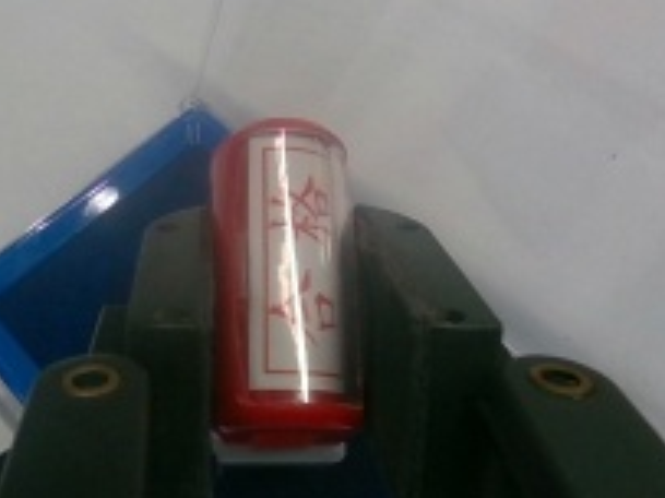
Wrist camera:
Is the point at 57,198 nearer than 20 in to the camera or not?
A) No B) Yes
B
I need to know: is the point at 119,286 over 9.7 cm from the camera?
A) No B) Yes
B
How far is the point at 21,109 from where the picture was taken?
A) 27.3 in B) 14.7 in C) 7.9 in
C
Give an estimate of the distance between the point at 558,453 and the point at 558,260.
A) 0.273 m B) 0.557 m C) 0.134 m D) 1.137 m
C
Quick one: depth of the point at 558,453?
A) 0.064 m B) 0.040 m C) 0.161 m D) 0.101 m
A
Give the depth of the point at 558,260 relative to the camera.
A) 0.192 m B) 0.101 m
A
